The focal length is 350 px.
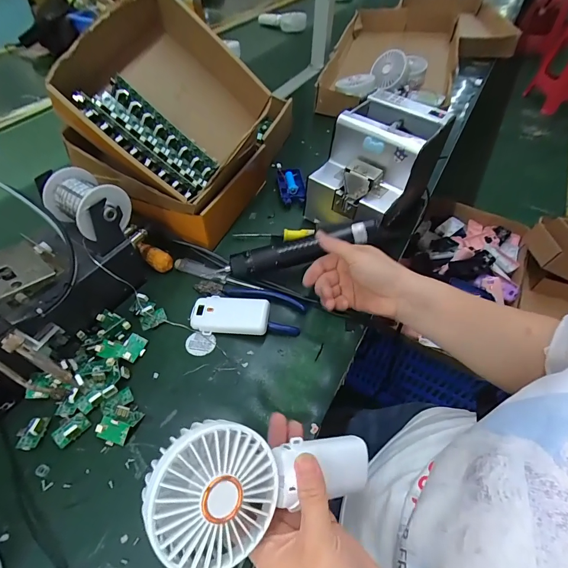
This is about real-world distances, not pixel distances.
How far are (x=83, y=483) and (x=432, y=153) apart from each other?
0.576 metres

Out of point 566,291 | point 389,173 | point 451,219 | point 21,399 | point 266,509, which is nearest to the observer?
point 266,509

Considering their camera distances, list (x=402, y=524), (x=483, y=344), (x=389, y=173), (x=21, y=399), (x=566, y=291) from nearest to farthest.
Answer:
(x=402, y=524), (x=21, y=399), (x=483, y=344), (x=389, y=173), (x=566, y=291)

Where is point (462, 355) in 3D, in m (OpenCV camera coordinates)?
(0.212, 0.085, 0.410)

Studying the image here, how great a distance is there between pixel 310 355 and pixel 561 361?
0.238 meters

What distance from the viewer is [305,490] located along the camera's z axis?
0.813 ft

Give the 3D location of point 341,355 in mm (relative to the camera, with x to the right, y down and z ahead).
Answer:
(68, 85, 406)

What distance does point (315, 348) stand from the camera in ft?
1.336

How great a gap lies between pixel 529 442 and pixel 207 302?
0.335 m

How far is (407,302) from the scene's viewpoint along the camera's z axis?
15.45 inches

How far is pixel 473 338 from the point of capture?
1.305 ft

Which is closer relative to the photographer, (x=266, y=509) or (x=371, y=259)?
(x=266, y=509)

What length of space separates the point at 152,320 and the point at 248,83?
34.0cm

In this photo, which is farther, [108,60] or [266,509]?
[108,60]

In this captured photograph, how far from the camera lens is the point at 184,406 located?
0.365 m

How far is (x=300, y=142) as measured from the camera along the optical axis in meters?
0.700

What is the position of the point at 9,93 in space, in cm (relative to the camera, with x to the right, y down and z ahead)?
(-90.2, -62.6, 113.7)

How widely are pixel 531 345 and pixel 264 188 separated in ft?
1.489

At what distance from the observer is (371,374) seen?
1043 millimetres

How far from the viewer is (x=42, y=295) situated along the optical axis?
0.363 m

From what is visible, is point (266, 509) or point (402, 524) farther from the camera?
point (402, 524)

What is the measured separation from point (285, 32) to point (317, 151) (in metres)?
0.758

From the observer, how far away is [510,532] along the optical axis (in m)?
0.204
